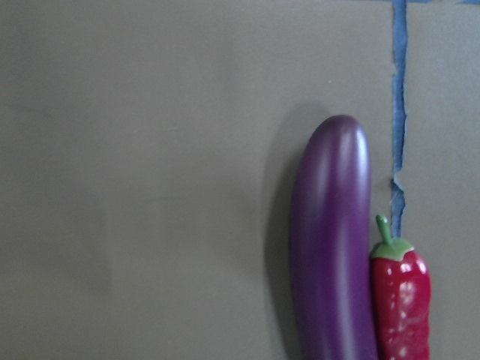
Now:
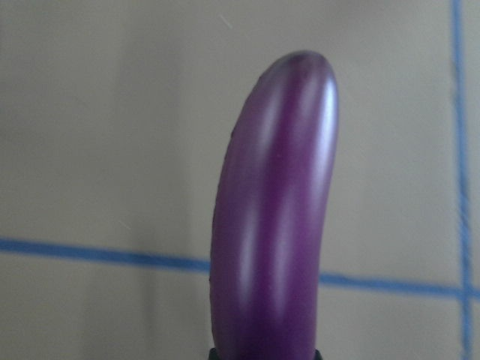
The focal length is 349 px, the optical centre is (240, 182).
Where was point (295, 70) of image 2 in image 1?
moved
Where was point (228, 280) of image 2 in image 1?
moved
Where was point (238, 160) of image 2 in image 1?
moved
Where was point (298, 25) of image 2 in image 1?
out of view
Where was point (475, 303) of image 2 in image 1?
out of view
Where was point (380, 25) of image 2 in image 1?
out of view
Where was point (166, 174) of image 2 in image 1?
out of view
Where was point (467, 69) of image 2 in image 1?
out of view
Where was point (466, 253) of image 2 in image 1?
out of view
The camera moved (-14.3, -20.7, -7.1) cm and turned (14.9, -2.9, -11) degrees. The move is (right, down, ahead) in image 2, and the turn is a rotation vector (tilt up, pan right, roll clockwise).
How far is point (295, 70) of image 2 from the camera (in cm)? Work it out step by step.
Match in image 1: it moved, so can't triangulate
Depth ≈ 13.9 cm
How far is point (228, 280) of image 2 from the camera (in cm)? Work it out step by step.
Match in image 1: it moved, so can't triangulate
Depth ≈ 12.3 cm
